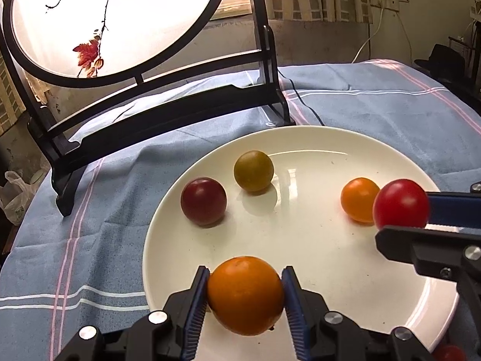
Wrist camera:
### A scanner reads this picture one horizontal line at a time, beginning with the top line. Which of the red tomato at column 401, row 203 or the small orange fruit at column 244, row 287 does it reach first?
The red tomato.

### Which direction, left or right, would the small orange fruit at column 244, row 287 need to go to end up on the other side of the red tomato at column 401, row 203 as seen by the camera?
Right.

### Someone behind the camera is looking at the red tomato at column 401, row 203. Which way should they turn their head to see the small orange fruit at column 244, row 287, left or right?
Left.

